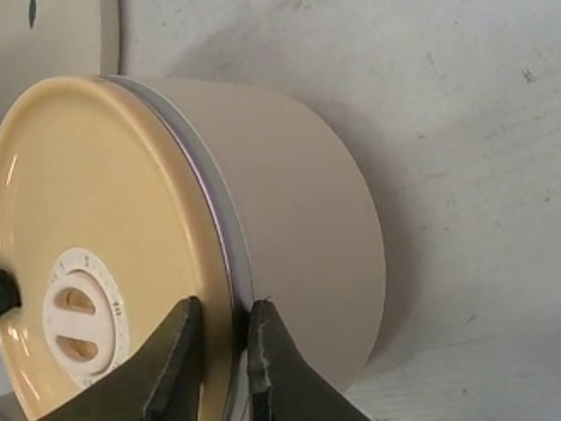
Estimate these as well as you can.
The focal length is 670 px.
> Give an estimate of the distance between the spot at (375, 101) and the spot at (515, 278).
[A] 6.8 cm
[B] 3.8 cm
A
> Which is the more distant of the spot at (375, 101) and the spot at (249, 326)?
[A] the spot at (249, 326)
[B] the spot at (375, 101)
B
> How far away from the viewer does the spot at (507, 53) sit?
[A] 18.5 cm
[B] 35.2 cm
A
> Estimate how far from the lens the spot at (24, 126) is.
[A] 18.7 cm
[B] 11.1 cm
A
> Has the spot at (70, 321) got more than 9 cm of space between it and the camera?
[A] Yes
[B] No
A
